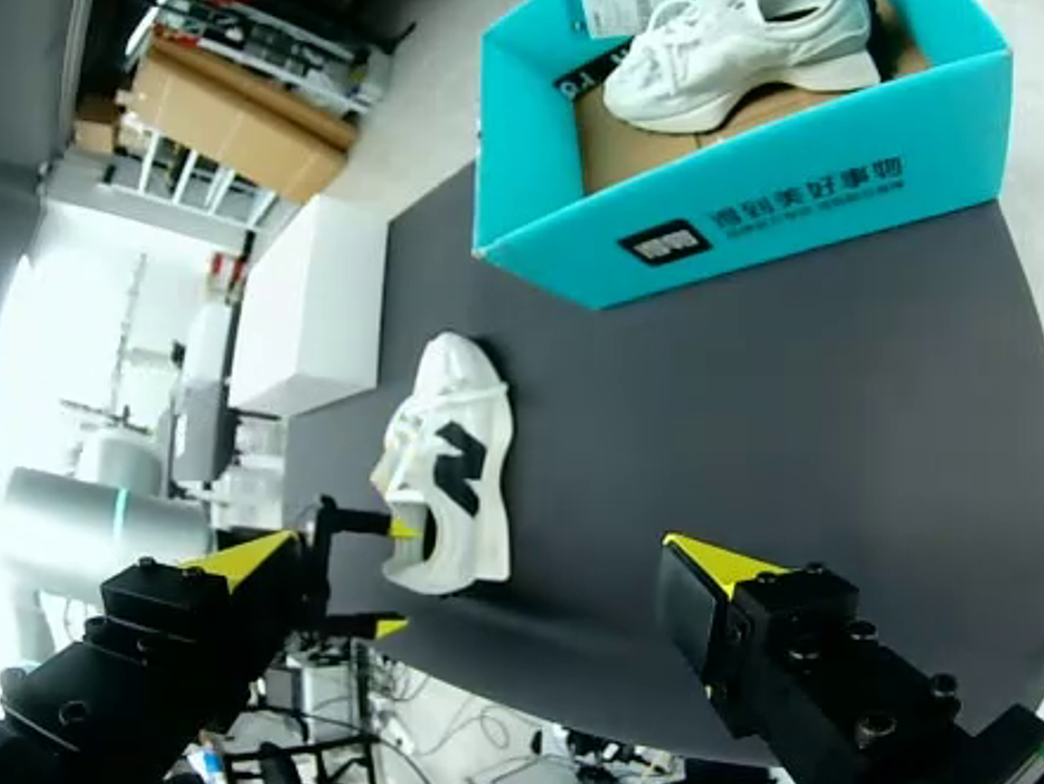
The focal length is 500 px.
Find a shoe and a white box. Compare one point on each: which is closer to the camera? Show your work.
Shoe: at (436, 477), depth ≈ 47.9 cm
White box: at (308, 318), depth ≈ 70.4 cm
Compare the depths: 47.9 < 70.4
Answer: shoe
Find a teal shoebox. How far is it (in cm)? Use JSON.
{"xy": [661, 211], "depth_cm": 30.2}
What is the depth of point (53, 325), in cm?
329.9
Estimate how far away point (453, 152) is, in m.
2.224
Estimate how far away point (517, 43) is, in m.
0.464
